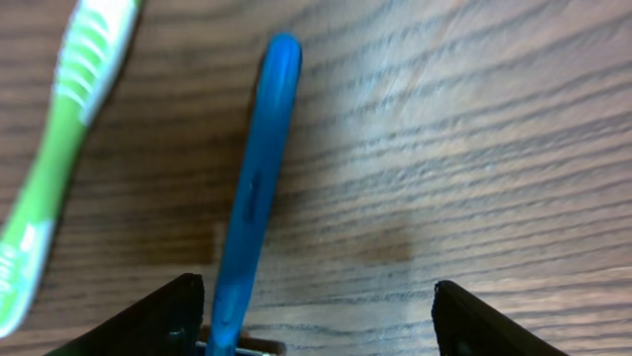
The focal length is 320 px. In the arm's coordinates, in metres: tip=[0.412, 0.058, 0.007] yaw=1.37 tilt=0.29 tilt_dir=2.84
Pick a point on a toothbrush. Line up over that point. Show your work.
Toothbrush: pixel (100, 30)
Where the gripper would land: (312, 266)
Gap right in the picture: about -0.060 m
Gap up in the picture: about 0.075 m
Picture right, in the arm's axes = (cos(yaw), sin(yaw)) = (cos(1.37), sin(1.37)) = (0.199, 0.980)
Picture up, in the arm's axes = (-sin(yaw), cos(yaw)) = (-0.980, 0.199)
Move = gap right * picture right + gap up * picture up = -0.060 * (0.199, 0.980) + 0.075 * (-0.980, 0.199) = (-0.085, -0.044) m
New position = tip + move = (0.412, 0.058) + (-0.085, -0.044) = (0.327, 0.014) m
Distance to move = sqrt((-0.085)^2 + (-0.044)^2) = 0.096 m
Lined up before moving (within 0.02 m)? 0.096 >= 0.02, so no
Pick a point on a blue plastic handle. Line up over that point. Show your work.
Blue plastic handle: pixel (283, 57)
Where the gripper would land: (312, 266)
Gap right in the picture: about -0.009 m
Gap up in the picture: about 0.068 m
Picture right, in the arm's axes = (cos(yaw), sin(yaw)) = (cos(1.37), sin(1.37)) = (0.199, 0.980)
Picture up, in the arm's axes = (-sin(yaw), cos(yaw)) = (-0.980, 0.199)
Move = gap right * picture right + gap up * picture up = -0.009 * (0.199, 0.980) + 0.068 * (-0.980, 0.199) = (-0.068, 0.005) m
New position = tip + move = (0.412, 0.058) + (-0.068, 0.005) = (0.344, 0.063) m
Distance to move = sqrt((-0.068)^2 + 0.005^2) = 0.068 m
Lined up before moving (within 0.02 m)? 0.068 >= 0.02, so no
